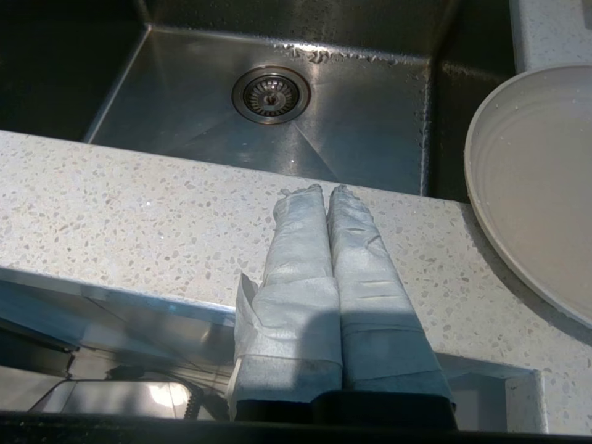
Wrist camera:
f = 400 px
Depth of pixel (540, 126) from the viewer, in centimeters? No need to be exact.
27 cm

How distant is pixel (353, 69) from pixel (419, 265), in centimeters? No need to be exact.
46 cm

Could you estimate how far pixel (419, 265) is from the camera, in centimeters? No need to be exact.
24 cm

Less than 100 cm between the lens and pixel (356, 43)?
Yes

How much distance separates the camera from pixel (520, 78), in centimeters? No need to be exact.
26 cm

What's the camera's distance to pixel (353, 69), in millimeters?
618 mm

